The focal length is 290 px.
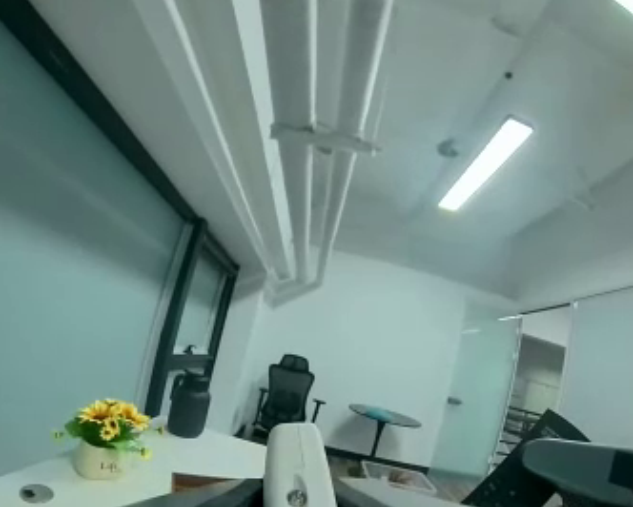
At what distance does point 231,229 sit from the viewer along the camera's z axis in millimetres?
1809

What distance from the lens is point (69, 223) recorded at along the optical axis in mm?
840

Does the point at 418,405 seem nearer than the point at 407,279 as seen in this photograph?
Yes

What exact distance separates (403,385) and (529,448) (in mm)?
3451

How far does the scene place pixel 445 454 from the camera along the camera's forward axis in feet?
9.295

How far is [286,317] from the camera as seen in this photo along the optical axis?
11.222 feet

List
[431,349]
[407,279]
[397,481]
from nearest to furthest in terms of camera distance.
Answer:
[397,481]
[431,349]
[407,279]

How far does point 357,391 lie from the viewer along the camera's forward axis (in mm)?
3101

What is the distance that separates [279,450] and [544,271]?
4370 mm

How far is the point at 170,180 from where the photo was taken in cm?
134.4

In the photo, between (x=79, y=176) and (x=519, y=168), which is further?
(x=519, y=168)

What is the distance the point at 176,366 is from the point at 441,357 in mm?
3030

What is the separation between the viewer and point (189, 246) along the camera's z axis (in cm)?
165.9

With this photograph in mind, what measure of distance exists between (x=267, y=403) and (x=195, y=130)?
2639 millimetres

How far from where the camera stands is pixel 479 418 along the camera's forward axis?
9.850ft

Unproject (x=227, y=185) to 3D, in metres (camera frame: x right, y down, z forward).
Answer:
(-0.408, -0.330, 1.359)

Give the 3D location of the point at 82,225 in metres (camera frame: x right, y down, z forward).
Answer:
(-0.849, -0.151, 0.907)

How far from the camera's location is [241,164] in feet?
5.024

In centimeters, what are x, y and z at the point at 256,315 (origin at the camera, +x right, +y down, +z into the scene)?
(-53.3, 53.8, 248.7)

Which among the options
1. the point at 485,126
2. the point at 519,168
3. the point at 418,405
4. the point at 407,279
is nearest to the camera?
the point at 485,126

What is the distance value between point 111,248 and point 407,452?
3.573 metres

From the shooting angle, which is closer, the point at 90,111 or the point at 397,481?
the point at 90,111

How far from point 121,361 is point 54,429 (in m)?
0.481
